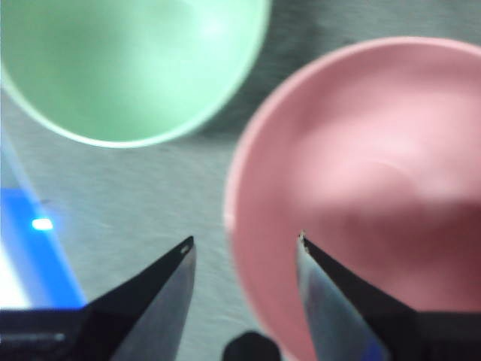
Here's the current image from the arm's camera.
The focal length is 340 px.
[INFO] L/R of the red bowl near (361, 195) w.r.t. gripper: right
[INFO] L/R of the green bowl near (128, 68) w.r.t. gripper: left
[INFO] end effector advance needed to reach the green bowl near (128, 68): 14.6 centimeters
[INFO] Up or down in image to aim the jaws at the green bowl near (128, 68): up
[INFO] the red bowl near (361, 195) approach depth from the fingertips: 9.0 centimeters
